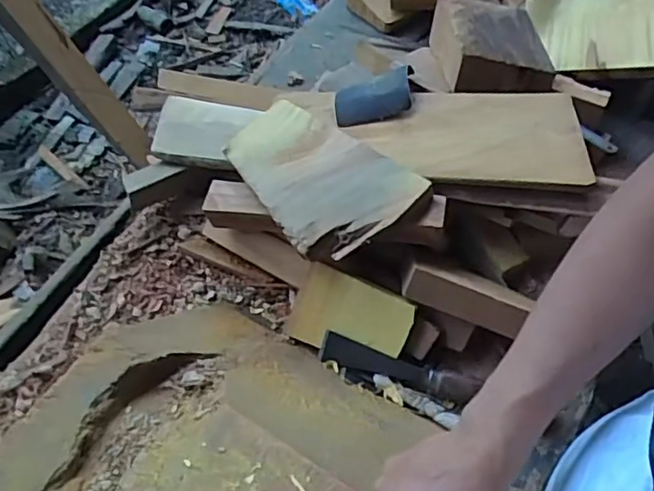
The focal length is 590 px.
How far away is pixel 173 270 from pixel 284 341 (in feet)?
0.653

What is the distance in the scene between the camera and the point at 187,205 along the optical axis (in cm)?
84.3

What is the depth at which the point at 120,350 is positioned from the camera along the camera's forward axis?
1.829 ft

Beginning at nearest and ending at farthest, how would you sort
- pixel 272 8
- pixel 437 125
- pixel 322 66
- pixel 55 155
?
pixel 437 125 < pixel 322 66 < pixel 55 155 < pixel 272 8

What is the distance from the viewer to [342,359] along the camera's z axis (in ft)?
2.245

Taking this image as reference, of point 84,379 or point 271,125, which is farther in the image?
point 271,125

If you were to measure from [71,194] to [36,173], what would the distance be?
0.123m

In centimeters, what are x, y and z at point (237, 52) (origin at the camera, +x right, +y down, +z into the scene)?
(-27.6, -59.8, 185.7)

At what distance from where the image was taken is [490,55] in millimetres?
770

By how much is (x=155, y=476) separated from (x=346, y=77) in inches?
25.34

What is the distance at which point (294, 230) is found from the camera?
0.655 meters

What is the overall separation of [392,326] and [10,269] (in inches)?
46.84

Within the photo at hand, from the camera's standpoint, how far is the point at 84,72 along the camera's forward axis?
4.360 ft

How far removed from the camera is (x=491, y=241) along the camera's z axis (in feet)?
2.453

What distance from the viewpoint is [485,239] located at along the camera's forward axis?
0.749m

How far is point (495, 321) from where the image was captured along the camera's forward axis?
66.2cm

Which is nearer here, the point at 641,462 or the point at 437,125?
the point at 641,462

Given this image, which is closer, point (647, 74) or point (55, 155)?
point (647, 74)

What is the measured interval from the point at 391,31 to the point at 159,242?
1.815 ft

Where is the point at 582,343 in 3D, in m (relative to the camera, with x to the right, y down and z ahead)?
(0.160, 0.061, 0.365)

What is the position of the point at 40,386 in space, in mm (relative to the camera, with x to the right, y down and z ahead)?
(-337, 167, 718)

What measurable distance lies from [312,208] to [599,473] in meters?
0.406

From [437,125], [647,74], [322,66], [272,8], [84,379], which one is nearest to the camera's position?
[84,379]
